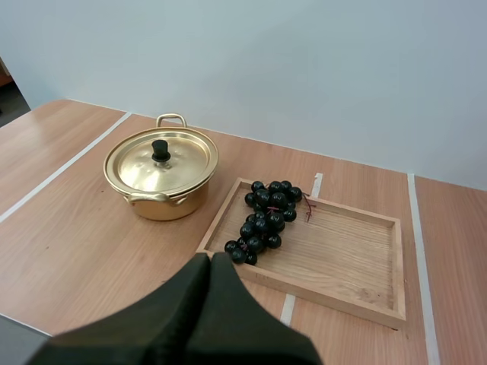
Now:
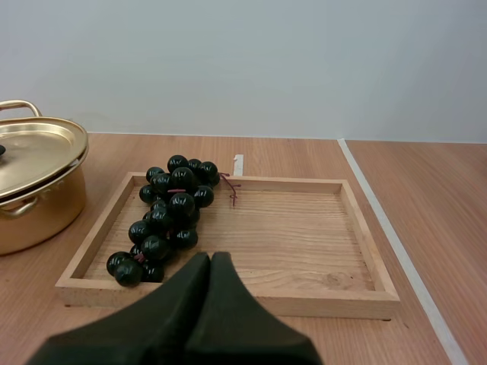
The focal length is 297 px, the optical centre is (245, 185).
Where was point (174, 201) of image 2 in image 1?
[271, 217]
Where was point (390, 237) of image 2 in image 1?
[421, 273]
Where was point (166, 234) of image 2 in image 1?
[261, 235]
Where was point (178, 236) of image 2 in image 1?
[269, 239]
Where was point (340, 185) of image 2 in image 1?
[393, 222]
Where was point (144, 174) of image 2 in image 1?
[249, 182]
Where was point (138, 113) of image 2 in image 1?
[247, 123]
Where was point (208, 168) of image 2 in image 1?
[296, 192]
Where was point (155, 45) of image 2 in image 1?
[272, 79]
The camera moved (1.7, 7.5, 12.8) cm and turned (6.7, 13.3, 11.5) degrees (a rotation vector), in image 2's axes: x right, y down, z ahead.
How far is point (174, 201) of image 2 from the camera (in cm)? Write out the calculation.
Match in image 1: (271, 217)
Lens distortion: small
Without the rotation = (271, 217) rotated by (-6.7, -13.3, -11.5) degrees = (212, 254)
Disparity in y = 254 - 201 = 53 px
Pixels from centre = 254 - 185 = 69 px
Depth = (focal length * move down - pixels from centre * move ahead) / disparity = (297 * 7.5 - 69 * 12.8) / 53 = (2227.5 - 883.2) / 53 = 1344.3 / 53 = 25.4 cm
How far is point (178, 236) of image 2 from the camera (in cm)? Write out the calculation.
Match in image 1: (269, 239)
Lens distortion: small
Without the rotation = (269, 239) rotated by (-6.7, -13.3, -11.5) degrees = (214, 277)
Disparity in y = 277 - 236 = 41 px
Pixels from centre = 277 - 185 = 92 px
Depth = (focal length * move down - pixels from centre * move ahead) / disparity = (297 * 7.5 - 92 * 12.8) / 41 = (2227.5 - 1177.6) / 41 = 1049.9 / 41 = 25.6 cm
